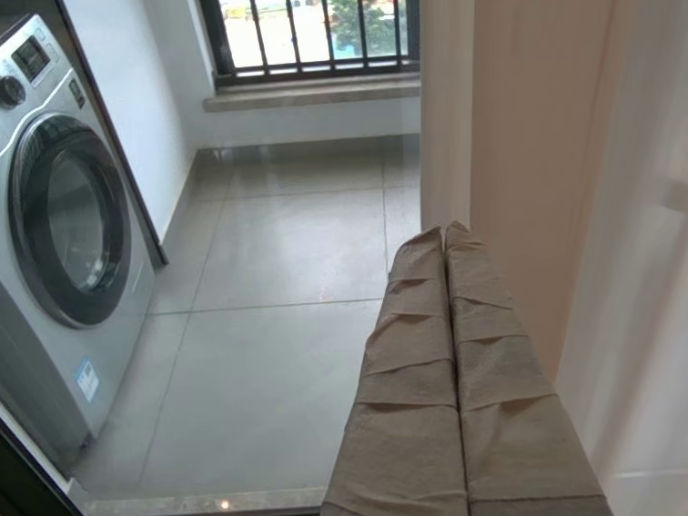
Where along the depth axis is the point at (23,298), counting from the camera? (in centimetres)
Estimated at 111.5 cm.
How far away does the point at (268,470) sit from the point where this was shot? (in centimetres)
Maybe 125.7 cm.
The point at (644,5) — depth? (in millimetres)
Close to 335 mm.
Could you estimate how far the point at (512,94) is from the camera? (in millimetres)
It's about 341 mm away.
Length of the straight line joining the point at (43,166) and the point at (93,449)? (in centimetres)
My estimate is 62.0 cm.
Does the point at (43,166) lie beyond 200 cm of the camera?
No.
